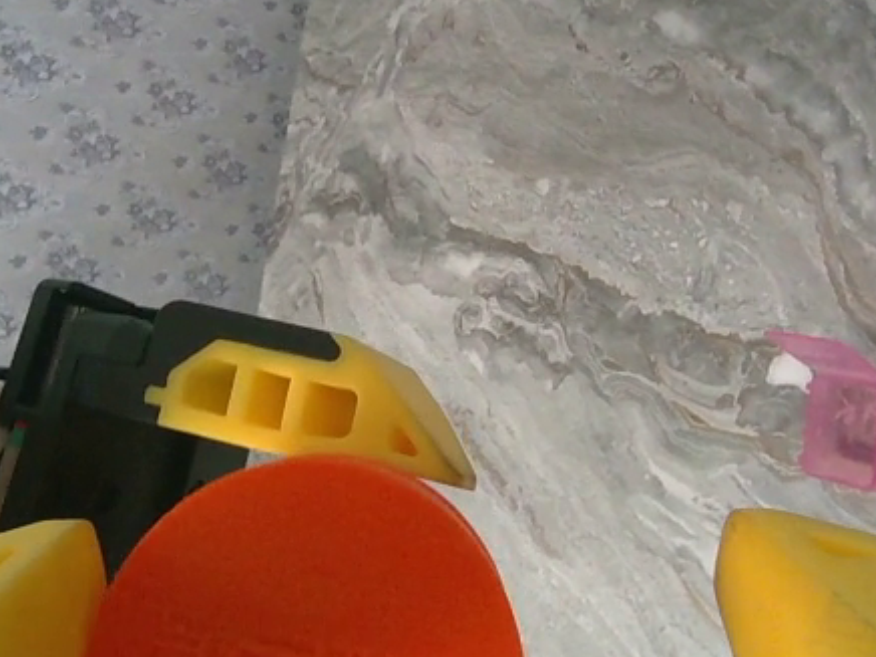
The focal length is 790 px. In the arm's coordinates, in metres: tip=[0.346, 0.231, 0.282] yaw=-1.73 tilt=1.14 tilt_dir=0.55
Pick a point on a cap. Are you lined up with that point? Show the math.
Cap: at (304, 577)
Going straight down, the gripper lands at: (411, 553)
Offset right in the image: about -0.003 m
Offset up in the image: about -0.001 m
Image right, in the arm's axes = (cos(yaw), sin(yaw)) = (cos(-1.73), sin(-1.73)) = (-0.159, -0.987)
Image up, in the arm's axes = (-sin(yaw), cos(yaw)) = (0.987, -0.159)
Move = offset right * image right + offset up * image up = -0.003 * (-0.159, -0.987) + (-0.001) * (0.987, -0.159) = (-0.001, 0.003) m
Goal = tip + move = (0.346, 0.231) + (-0.001, 0.003) = (0.345, 0.234) m
Distance to move = sqrt((-0.001)^2 + 0.003^2) = 0.003 m
Lined up (within 0.02 m)? 0.003 < 0.02, so yes
